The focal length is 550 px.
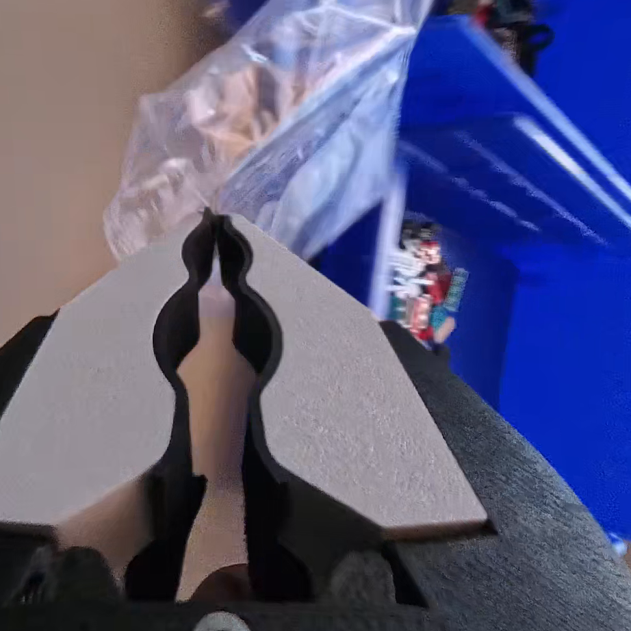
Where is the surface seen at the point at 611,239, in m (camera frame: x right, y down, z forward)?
(0.200, -0.058, 0.425)

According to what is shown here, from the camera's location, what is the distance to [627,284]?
0.470 meters

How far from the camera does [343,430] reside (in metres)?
0.080

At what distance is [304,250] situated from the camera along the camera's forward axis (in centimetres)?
16.6

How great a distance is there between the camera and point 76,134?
0.196 metres

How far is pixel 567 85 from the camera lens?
45.4cm

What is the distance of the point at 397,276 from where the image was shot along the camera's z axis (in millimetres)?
366

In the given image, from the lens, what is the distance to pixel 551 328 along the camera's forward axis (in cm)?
49.7

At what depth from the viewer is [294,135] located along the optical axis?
14.9 cm

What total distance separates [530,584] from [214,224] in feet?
0.297

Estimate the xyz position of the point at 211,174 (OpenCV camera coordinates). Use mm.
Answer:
(-29, -38, 141)

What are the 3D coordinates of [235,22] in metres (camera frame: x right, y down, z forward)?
(-0.040, -0.142, 0.250)

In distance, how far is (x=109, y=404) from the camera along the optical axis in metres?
0.077
